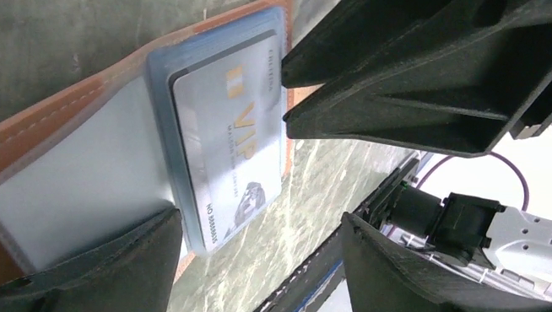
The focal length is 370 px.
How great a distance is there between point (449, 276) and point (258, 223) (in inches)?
6.16

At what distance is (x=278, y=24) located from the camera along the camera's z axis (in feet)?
0.523

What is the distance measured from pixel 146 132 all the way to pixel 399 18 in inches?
4.12

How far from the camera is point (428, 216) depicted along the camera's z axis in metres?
0.481

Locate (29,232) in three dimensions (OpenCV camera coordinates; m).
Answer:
(-0.067, 0.021, 0.097)

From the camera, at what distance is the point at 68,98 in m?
0.103

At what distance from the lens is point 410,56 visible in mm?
116

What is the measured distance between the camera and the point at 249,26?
0.145m

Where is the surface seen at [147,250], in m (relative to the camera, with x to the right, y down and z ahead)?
(-0.039, 0.029, 0.109)

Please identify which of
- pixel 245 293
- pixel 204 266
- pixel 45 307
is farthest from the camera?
pixel 245 293

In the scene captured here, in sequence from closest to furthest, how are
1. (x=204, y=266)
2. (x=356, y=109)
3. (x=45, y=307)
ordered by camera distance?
(x=45, y=307) < (x=356, y=109) < (x=204, y=266)

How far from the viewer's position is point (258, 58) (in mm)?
150

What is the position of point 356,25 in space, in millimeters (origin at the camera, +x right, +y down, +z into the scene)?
(31, -51, 145)

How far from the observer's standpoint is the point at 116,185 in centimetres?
11.8

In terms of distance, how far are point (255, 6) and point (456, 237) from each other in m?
0.403

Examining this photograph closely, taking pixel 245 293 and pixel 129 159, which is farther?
pixel 245 293

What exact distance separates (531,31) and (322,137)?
77mm

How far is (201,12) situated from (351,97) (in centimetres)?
6.2

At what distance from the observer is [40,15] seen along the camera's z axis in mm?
92

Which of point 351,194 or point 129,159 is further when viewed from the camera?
point 351,194

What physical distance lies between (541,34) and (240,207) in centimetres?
13.2

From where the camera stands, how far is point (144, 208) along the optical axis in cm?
13.2

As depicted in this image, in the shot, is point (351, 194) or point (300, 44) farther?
point (351, 194)
